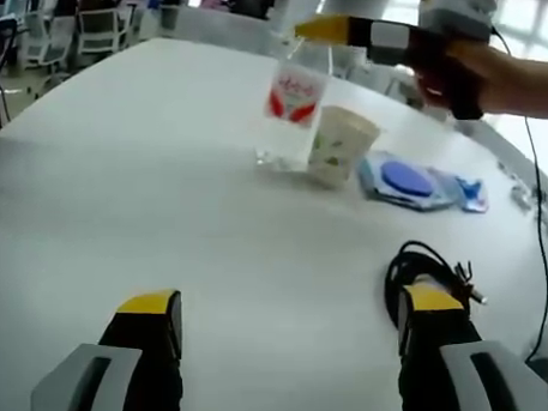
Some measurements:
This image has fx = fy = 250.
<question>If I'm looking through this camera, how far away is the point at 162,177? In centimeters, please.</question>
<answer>22.4 cm.</answer>
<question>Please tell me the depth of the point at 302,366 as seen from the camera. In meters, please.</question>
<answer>0.135 m.</answer>
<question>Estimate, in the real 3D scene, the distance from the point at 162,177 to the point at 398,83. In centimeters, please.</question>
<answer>325.9 cm.</answer>
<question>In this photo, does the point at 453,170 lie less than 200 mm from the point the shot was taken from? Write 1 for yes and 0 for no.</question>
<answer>0</answer>
